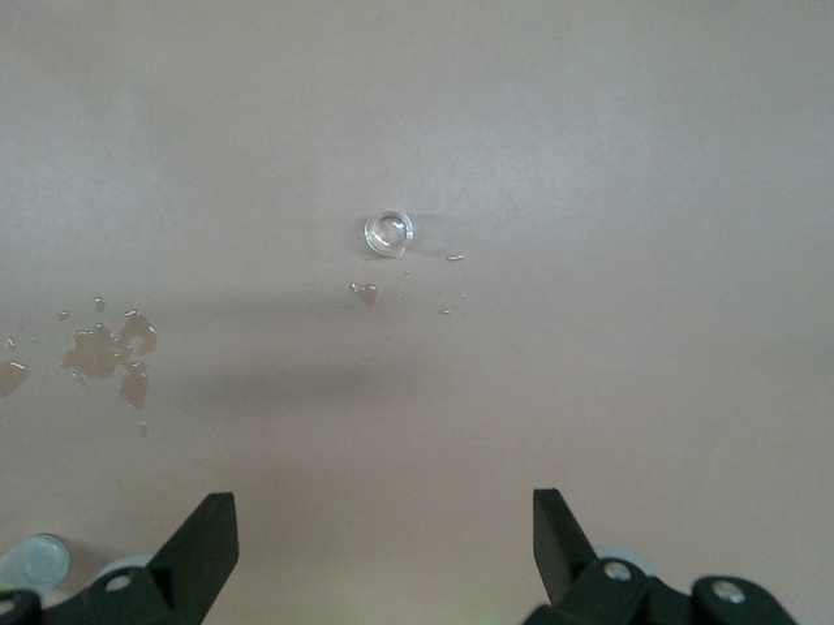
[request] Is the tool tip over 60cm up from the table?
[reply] no
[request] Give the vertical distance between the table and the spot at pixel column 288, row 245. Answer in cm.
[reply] It's 0.0cm up.
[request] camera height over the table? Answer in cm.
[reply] It's 60.8cm up.
